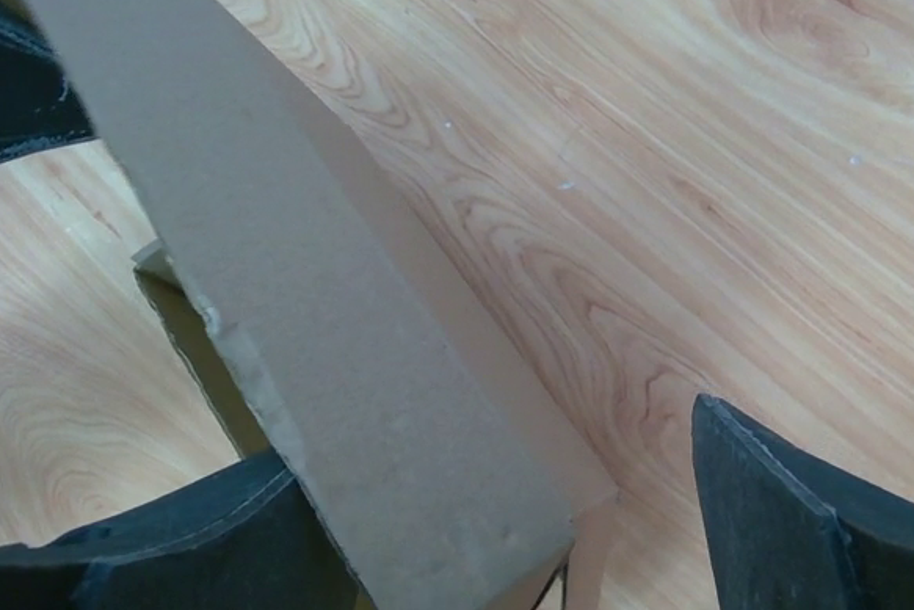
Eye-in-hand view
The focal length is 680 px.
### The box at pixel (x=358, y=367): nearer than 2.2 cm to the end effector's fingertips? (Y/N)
N

